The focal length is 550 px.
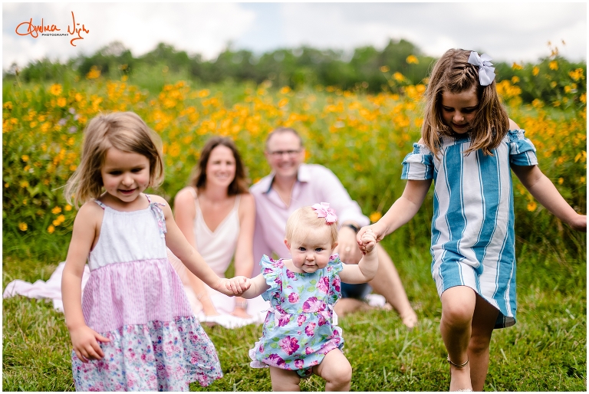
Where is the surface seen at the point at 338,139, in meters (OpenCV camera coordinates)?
(0.44, -0.57, 5.53)

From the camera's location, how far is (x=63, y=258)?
3.87m

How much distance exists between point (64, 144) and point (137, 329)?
8.11 feet

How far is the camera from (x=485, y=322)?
2250 millimetres

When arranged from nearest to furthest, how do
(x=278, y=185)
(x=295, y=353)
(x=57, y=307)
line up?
(x=295, y=353) → (x=57, y=307) → (x=278, y=185)

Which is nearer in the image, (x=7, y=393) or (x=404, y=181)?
(x=7, y=393)

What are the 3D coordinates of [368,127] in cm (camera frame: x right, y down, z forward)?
(70, -65, 520)

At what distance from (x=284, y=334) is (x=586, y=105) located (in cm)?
277

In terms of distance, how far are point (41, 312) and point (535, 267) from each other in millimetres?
3150

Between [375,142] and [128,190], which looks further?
[375,142]

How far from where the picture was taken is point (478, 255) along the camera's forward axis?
2131 mm

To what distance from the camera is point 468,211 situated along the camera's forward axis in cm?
214

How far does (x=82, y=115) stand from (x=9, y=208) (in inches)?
35.6

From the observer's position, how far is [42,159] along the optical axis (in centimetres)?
380

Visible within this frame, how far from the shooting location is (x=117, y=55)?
6.04 m

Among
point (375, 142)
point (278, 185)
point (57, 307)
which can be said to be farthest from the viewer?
point (375, 142)

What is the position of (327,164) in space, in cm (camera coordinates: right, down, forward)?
(32, -31, 525)

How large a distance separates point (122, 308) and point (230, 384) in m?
0.77

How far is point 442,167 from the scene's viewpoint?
221cm

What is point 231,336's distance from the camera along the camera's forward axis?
10.1 feet

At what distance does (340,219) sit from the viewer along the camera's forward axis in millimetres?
3543

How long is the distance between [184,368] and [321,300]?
60 centimetres

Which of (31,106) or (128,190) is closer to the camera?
(128,190)
